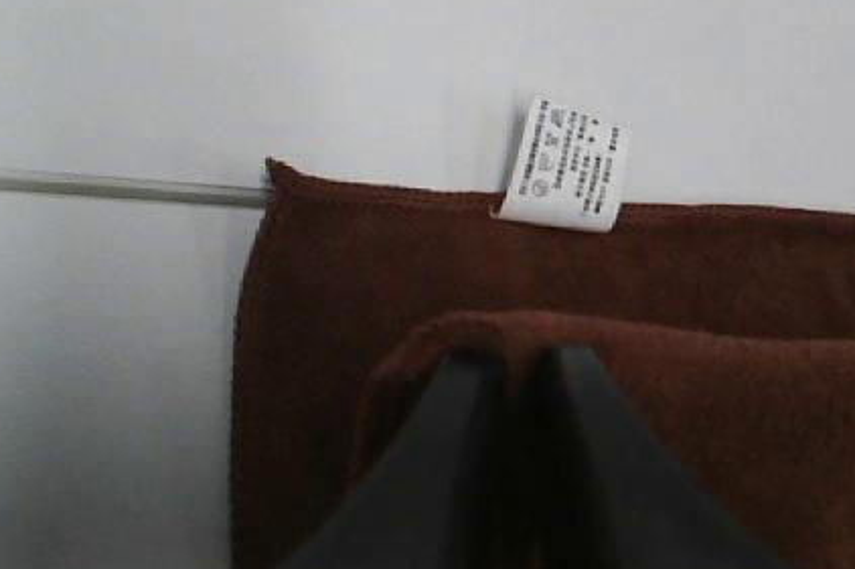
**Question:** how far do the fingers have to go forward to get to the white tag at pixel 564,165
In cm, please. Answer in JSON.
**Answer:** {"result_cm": 10.8}

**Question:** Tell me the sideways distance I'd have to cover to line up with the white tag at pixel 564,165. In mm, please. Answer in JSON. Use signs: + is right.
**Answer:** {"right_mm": 13}

